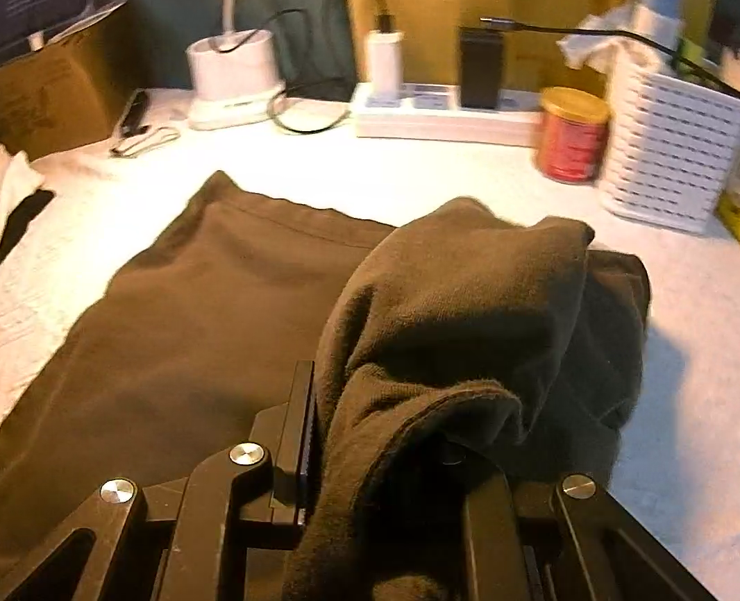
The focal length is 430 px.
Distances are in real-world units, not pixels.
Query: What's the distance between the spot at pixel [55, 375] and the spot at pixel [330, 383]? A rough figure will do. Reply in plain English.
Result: roughly 8 inches
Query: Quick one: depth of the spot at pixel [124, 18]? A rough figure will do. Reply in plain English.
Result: The spot at pixel [124, 18] sits about 14 inches away.
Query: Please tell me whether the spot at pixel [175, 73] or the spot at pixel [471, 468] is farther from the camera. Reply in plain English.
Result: The spot at pixel [175, 73].
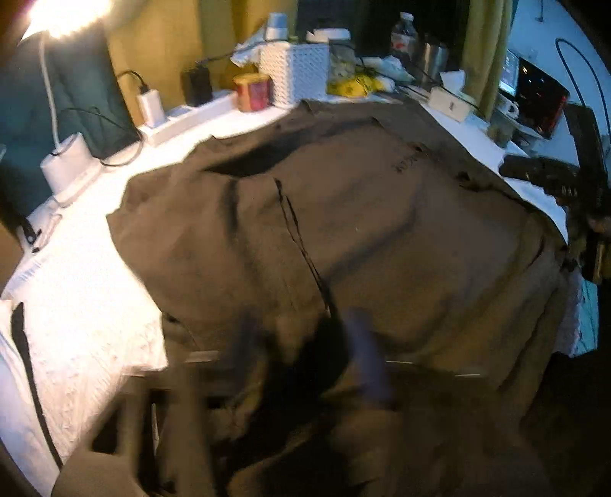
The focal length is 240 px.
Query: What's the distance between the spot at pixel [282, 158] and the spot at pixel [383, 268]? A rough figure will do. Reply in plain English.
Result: roughly 6 inches
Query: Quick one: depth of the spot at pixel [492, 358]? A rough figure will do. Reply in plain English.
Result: The spot at pixel [492, 358] sits about 5 inches away.
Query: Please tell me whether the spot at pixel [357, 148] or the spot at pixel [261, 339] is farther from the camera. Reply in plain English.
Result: The spot at pixel [357, 148].
